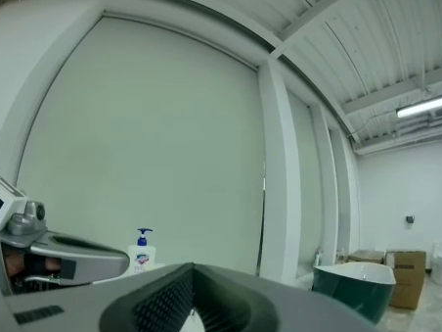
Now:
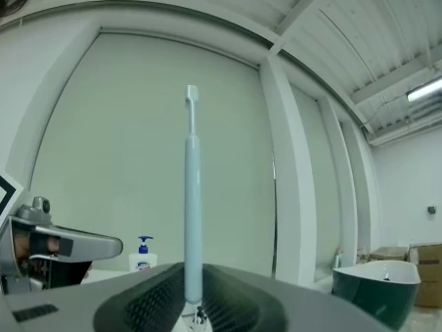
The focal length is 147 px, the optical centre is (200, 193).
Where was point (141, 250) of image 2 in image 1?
[140, 242]
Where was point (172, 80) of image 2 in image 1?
[172, 74]
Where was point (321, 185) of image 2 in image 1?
[306, 189]
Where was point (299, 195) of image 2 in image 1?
[287, 197]
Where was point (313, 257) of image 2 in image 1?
[296, 255]
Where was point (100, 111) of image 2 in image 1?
[96, 98]
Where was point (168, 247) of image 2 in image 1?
[160, 242]
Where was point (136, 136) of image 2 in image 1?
[132, 128]
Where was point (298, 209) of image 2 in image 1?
[285, 210]
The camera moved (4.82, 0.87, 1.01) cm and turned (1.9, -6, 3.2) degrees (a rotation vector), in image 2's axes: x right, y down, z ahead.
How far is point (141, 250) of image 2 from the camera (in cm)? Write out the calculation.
In image 1: (140, 242)
Lens distortion: too large to triangulate
Depth by eye ≈ 42.9 cm
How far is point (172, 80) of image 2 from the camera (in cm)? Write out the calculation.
In image 1: (172, 74)
Lens distortion: too large to triangulate
Depth by eye ≈ 84.2 cm
